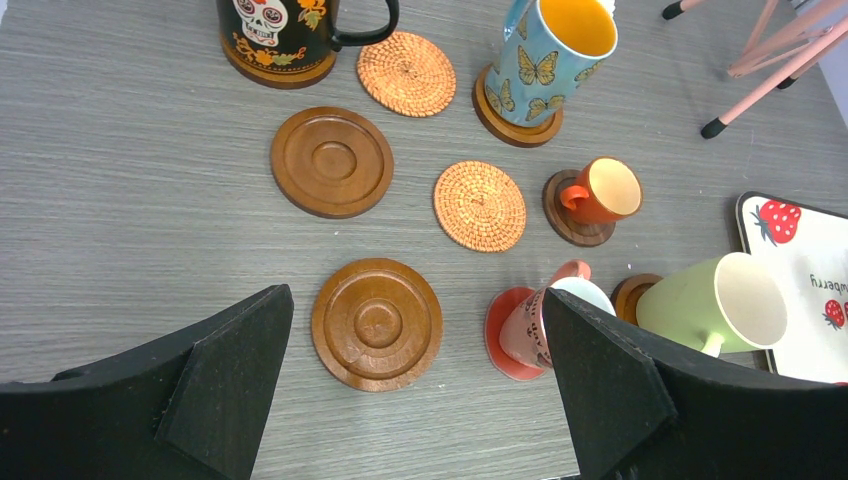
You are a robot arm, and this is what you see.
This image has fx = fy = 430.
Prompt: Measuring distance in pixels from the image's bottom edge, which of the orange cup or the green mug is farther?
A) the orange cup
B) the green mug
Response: A

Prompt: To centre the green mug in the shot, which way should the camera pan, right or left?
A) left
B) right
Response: B

